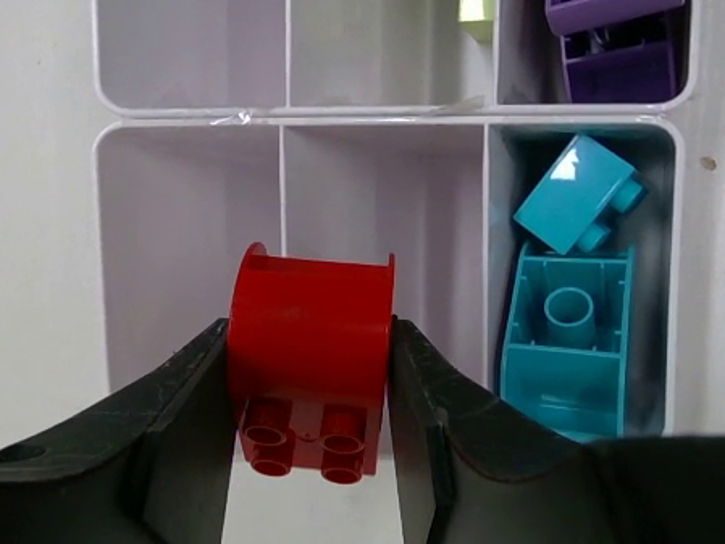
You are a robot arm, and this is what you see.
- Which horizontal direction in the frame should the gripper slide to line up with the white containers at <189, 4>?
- Left.
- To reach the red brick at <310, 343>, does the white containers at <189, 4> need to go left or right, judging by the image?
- Right.
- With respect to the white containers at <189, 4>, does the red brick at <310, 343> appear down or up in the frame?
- Down.
